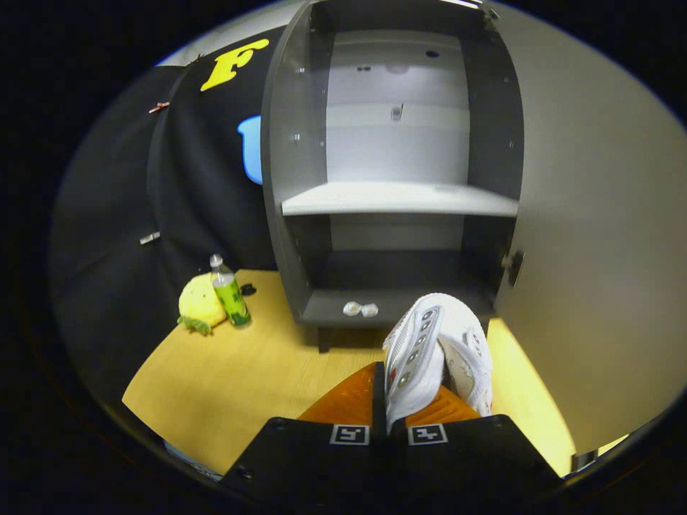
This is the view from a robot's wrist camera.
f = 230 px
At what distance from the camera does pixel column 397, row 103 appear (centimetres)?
Somewhere near 43.1 centimetres.
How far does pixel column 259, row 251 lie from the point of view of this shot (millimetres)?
Around 790 millimetres.
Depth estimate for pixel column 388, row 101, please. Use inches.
I'd say 17.0 inches.
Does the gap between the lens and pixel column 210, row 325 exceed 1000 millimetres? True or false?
false
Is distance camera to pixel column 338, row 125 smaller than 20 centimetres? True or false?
false
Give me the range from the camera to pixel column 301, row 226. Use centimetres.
It's roughly 35.9 centimetres from the lens.
